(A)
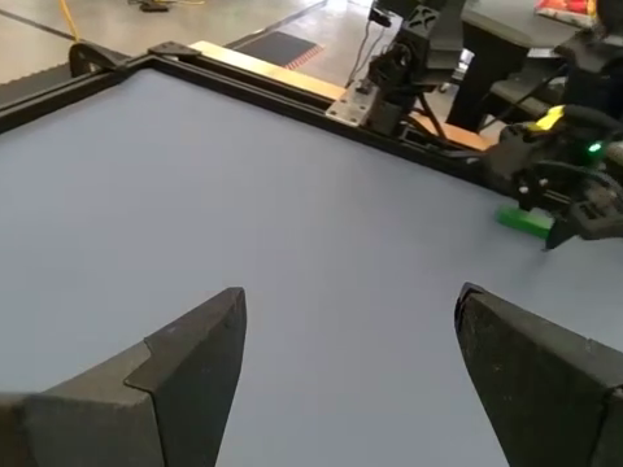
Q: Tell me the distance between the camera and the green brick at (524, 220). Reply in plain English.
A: The depth of the green brick at (524, 220) is 504 mm.
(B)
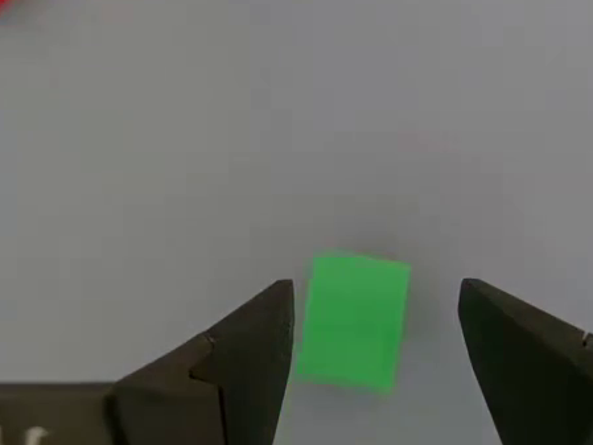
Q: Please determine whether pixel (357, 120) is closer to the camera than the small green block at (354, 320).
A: Nope.
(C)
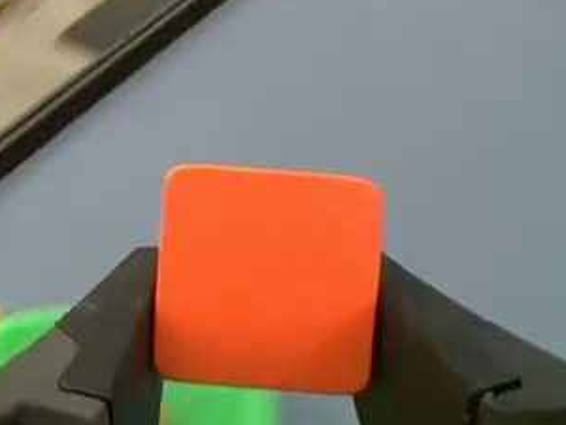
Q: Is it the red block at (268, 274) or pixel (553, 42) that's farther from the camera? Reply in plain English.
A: Of the red block at (268, 274) and pixel (553, 42), the one sitting further away is pixel (553, 42).
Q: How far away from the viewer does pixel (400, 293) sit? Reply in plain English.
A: Looking through the camera, pixel (400, 293) is about 86 mm away.
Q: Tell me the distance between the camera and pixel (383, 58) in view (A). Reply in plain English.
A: The distance between the lens and pixel (383, 58) in view (A) is 543 mm.
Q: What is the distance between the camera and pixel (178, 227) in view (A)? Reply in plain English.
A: As far as I can tell, pixel (178, 227) in view (A) is 392 mm from the camera.
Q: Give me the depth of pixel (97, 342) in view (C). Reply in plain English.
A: Along the camera's viewing axis, pixel (97, 342) in view (C) is 69 mm out.
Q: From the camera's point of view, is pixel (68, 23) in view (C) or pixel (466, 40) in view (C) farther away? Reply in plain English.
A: Seen from the camera, of pixel (466, 40) in view (C) and pixel (68, 23) in view (C) the further one is pixel (68, 23) in view (C).
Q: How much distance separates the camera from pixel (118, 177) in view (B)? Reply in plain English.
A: Seen from the camera, pixel (118, 177) in view (B) lies at a depth of 151 mm.
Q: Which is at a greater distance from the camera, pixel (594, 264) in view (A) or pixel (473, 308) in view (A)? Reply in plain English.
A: Seen from the camera, of pixel (594, 264) in view (A) and pixel (473, 308) in view (A) the further one is pixel (594, 264) in view (A).
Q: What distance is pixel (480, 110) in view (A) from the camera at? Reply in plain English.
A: The camera's distance to pixel (480, 110) in view (A) comes out to 786 mm.
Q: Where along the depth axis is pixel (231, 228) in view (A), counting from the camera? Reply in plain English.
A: From where the picture was taken, pixel (231, 228) in view (A) is about 406 mm away.
